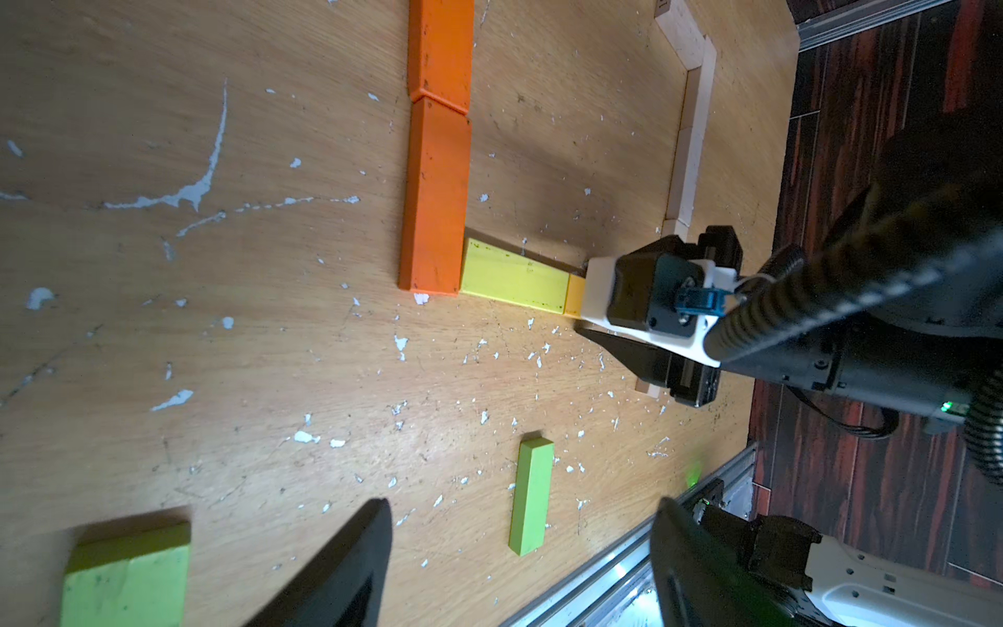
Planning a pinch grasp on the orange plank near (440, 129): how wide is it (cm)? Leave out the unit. 3.2
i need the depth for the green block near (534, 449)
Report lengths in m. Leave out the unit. 0.256
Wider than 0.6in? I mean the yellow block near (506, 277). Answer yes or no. Yes.
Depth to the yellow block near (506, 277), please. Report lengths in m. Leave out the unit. 0.221
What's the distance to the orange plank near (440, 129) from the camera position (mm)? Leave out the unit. 180
